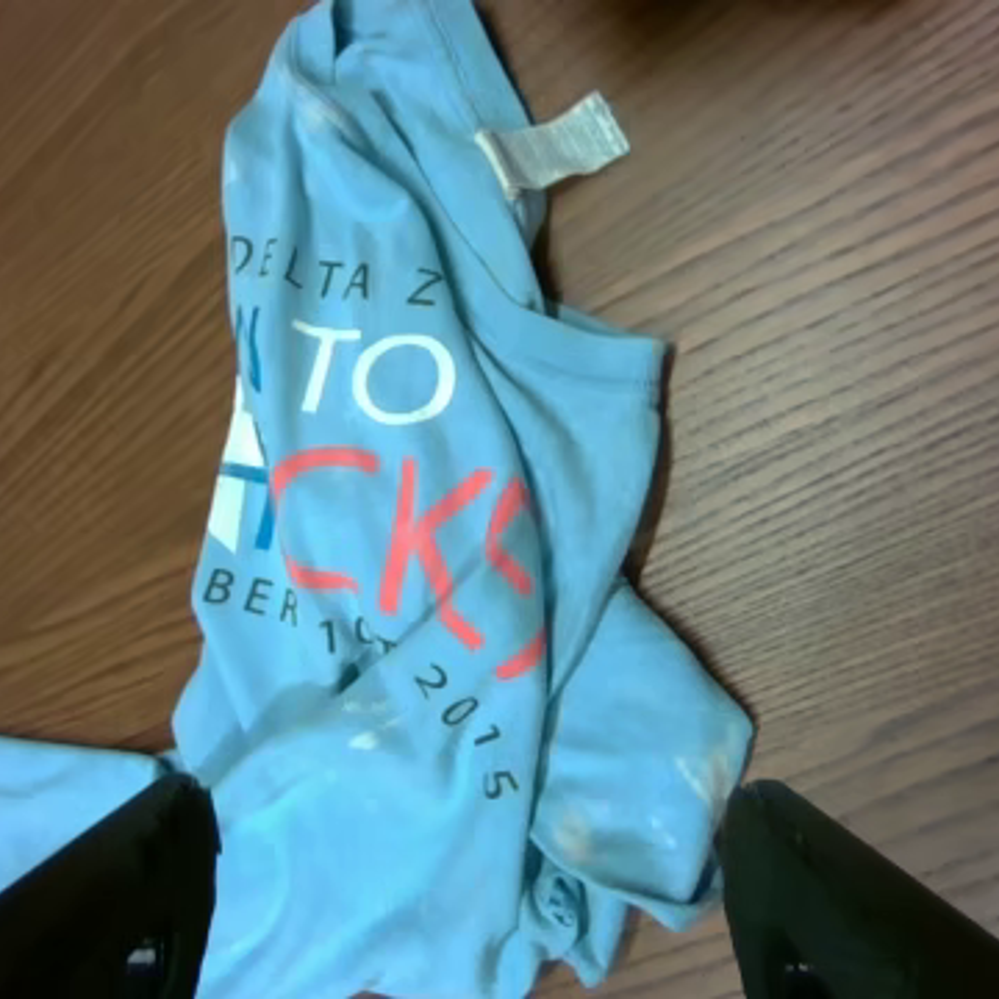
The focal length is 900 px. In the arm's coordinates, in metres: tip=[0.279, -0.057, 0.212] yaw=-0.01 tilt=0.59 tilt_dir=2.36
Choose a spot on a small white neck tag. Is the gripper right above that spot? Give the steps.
Small white neck tag: pixel (550, 151)
Where the gripper would land: (763, 584)
Gap right in the picture ~ -0.075 m
Gap up in the picture ~ 0.151 m
Picture right, in the arm's axes = (cos(yaw), sin(yaw)) = (cos(-0.01), sin(-0.01)) = (1.000, -0.010)
Picture up, in the arm's axes = (-sin(yaw), cos(yaw)) = (0.010, 1.000)
Move = gap right * picture right + gap up * picture up = -0.075 * (1.000, -0.010) + 0.151 * (0.010, 1.000) = (-0.073, 0.152) m
Goal = tip + move = (0.279, -0.057) + (-0.073, 0.152) = (0.206, 0.095) m
Length of the move = sqrt((-0.073)**2 + 0.152**2) = 0.169 m
Lined up (within 0.02 m)? 0.169 >= 0.02, so no
